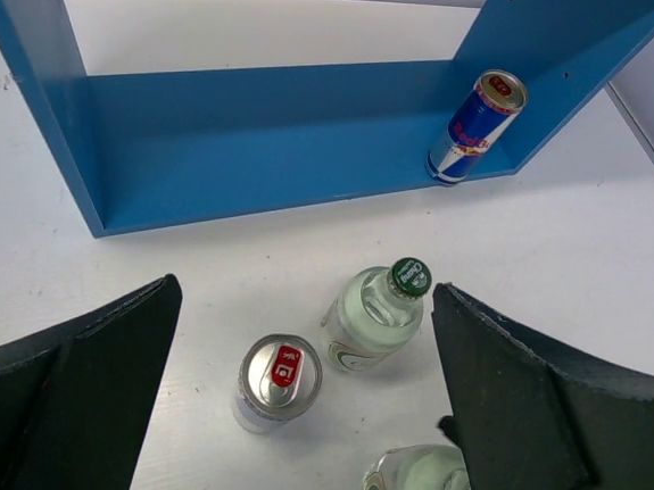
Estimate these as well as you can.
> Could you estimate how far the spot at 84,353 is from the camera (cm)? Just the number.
9.1
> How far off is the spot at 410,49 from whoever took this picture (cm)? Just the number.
64.8
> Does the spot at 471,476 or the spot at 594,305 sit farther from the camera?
spot at 594,305
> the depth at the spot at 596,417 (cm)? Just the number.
6.2
